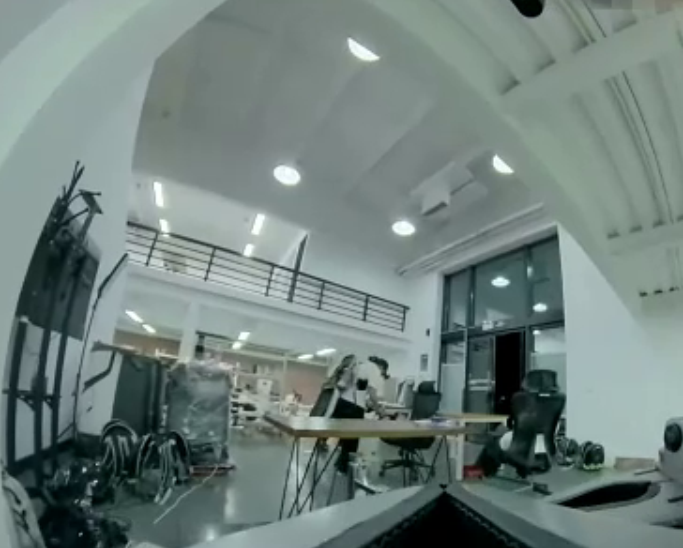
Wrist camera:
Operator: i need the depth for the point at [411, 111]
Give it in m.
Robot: 4.647
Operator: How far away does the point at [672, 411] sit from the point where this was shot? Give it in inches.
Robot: 66.4
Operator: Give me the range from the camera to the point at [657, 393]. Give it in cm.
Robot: 197.8
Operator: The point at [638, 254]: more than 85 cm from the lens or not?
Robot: Yes.
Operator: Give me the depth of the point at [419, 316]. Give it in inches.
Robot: 286.8
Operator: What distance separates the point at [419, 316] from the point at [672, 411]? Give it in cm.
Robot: 601.7
